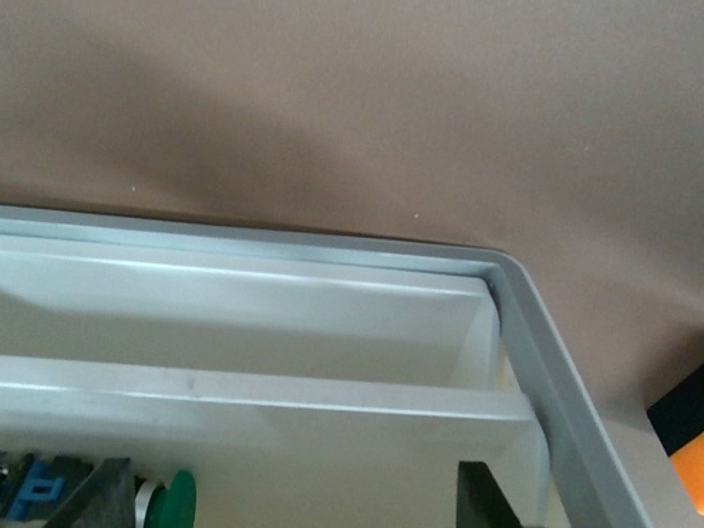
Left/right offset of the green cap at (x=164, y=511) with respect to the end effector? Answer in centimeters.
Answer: 5.1 centimeters left.
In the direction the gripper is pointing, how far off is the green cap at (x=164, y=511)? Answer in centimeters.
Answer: 3.5 centimeters ahead.
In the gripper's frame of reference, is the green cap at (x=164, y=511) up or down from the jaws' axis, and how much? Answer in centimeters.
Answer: Go 2.4 centimeters down.
